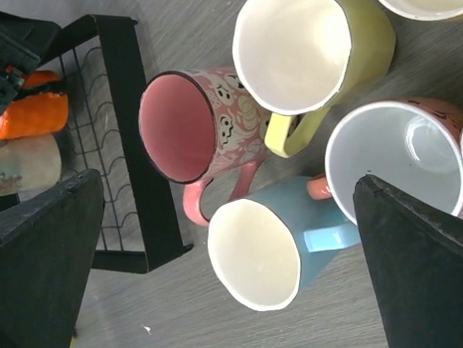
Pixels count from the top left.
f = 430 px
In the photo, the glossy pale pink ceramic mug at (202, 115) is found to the left of the gripper.
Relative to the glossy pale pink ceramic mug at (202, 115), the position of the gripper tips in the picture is lower.
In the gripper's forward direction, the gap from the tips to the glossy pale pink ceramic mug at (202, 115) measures 13.5cm.
